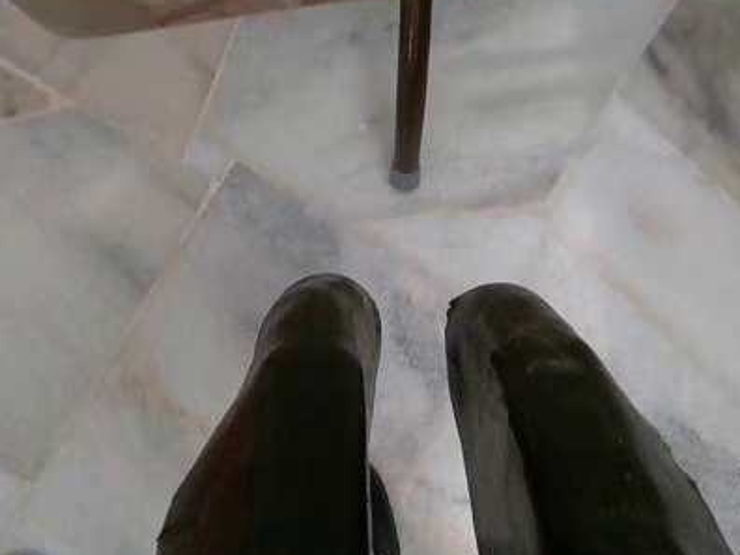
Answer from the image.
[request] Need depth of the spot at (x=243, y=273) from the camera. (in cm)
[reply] 67.3 centimetres.
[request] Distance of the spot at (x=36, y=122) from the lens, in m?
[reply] 0.699 metres.
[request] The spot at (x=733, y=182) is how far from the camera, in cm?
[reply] 66.3 centimetres.
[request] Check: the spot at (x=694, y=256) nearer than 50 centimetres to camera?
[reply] No.
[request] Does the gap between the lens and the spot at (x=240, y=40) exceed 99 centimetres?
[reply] No.
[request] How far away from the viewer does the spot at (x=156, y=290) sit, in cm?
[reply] 67.6 centimetres.
